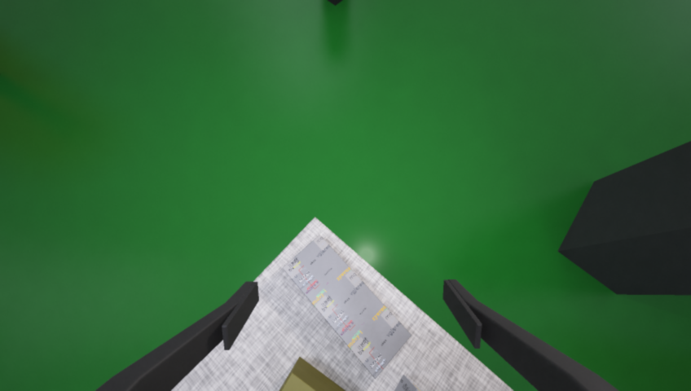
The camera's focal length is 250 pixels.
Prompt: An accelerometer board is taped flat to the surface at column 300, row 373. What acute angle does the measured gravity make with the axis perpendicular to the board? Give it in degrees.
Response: 90

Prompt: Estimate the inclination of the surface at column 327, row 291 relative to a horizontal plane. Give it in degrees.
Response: 0

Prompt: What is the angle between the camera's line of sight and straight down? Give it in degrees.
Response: 21

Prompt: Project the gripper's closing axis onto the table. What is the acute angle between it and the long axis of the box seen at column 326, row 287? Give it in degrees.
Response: 47

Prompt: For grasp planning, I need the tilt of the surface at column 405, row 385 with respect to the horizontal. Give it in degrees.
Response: 90

